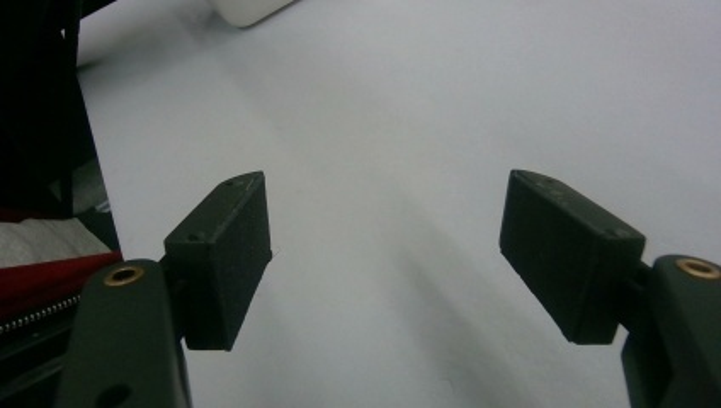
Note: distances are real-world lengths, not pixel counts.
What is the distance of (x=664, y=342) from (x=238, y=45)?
1.148 feet

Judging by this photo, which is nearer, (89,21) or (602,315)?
(602,315)

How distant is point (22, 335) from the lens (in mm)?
198

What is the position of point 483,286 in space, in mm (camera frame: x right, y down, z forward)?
(52, 35, 154)

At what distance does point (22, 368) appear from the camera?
0.619 ft

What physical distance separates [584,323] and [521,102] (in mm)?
163

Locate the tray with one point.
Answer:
(250,11)

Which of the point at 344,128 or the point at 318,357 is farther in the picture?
the point at 344,128

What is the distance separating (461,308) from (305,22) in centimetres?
27.8

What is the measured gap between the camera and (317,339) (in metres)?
0.158

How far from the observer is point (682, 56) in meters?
0.201

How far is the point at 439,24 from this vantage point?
0.273 meters

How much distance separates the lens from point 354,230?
0.609 feet

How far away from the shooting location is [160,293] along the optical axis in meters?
0.066

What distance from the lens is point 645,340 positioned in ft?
0.211

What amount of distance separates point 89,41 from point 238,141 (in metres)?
0.312

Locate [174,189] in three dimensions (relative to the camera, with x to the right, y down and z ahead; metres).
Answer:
(-0.119, -0.009, 0.236)

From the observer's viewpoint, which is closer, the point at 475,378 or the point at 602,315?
the point at 602,315
